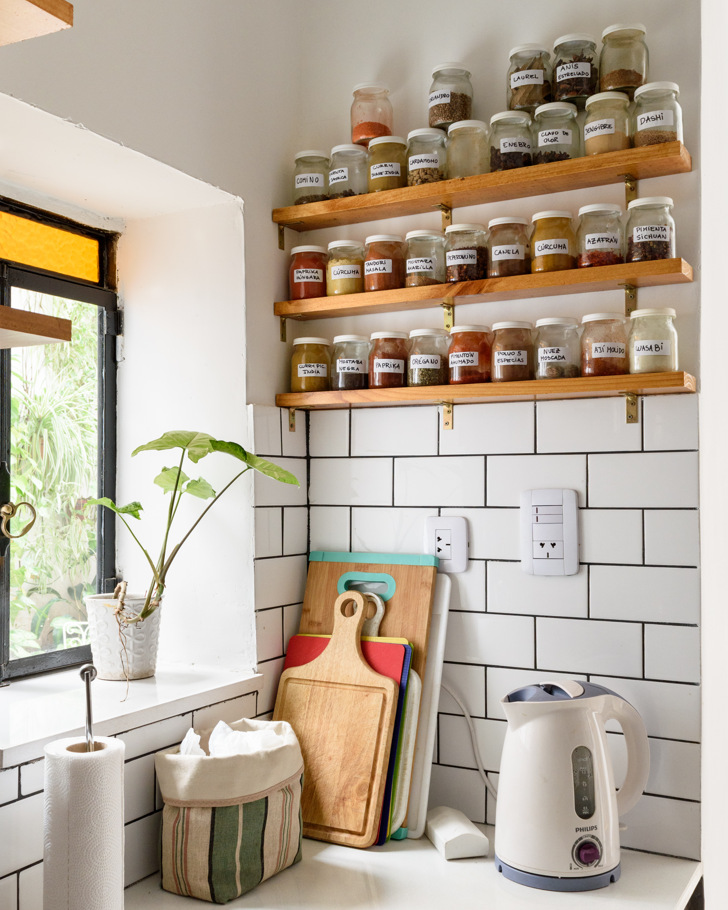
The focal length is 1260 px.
Operator: Please compute the straight-line distance between the electric kettle seen at (564, 785) and the striped fabric storage basket seen at (229, 816). (in feet)
Robot: 1.3
Operator: Compute the depth of the white textured ceramic planter in camera coordinates. (in feet)
Robot: 5.7
Operator: Compared with the surface at (202, 32), is the electric kettle closer to the camera?
Robot: Yes.
Operator: Quick check: how far is the white textured ceramic planter seen at (131, 634) from the surface at (326, 360) (feet)?
Robot: 1.6
Operator: Is the gap between the camera and the glass spice jar seen at (623, 58) smaller than 3.7 ft?
Robot: No.
Operator: The white power cord seen at (473, 741): how much farther than the striped fabric storage basket seen at (229, 816) (feet)?
Robot: 0.8
Operator: The white light switch plate seen at (549, 532) is how far from the camera (feet)?
Robot: 5.7
Operator: For this image, determine the depth of the surface at (326, 360). (in feet)
Robot: 6.1
